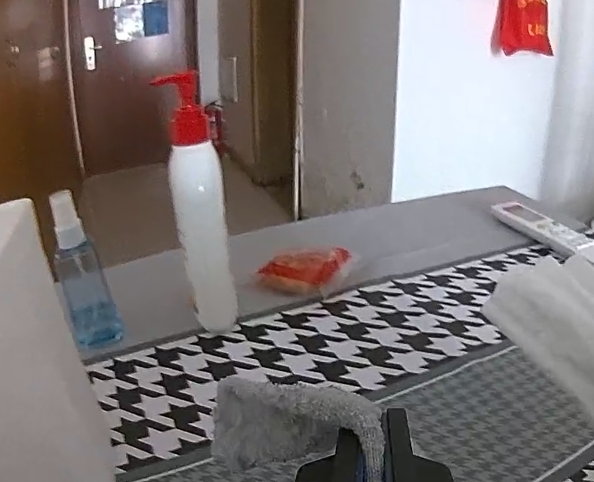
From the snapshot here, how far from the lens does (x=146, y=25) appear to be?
10.729ft

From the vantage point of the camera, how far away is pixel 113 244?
7.704 feet

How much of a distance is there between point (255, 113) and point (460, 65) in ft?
5.34

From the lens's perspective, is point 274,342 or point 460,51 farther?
point 460,51

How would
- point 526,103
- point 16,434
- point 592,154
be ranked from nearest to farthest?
point 16,434, point 526,103, point 592,154

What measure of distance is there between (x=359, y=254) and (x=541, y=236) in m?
0.21

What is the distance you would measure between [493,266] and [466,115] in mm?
1194

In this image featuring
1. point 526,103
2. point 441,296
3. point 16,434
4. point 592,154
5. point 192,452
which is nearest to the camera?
point 16,434

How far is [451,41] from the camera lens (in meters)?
1.34

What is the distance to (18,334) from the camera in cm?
15.5

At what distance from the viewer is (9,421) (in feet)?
0.40

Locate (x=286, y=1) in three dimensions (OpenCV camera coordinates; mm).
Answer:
(-110, -1419, 2501)

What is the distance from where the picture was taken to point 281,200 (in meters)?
2.76

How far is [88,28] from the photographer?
310.3 cm

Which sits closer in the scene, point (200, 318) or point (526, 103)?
point (200, 318)

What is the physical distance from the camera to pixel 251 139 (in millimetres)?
2982

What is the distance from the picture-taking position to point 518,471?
22.3 cm

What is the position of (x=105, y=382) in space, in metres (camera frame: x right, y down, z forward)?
(-0.149, 0.101, 0.320)

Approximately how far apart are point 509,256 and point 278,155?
253.5cm

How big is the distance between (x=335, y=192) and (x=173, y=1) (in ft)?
8.13

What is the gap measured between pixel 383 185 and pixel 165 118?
2.64 meters

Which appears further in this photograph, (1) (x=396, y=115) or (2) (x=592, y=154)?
(2) (x=592, y=154)

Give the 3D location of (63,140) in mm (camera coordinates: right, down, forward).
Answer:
(-1557, -694, 2756)
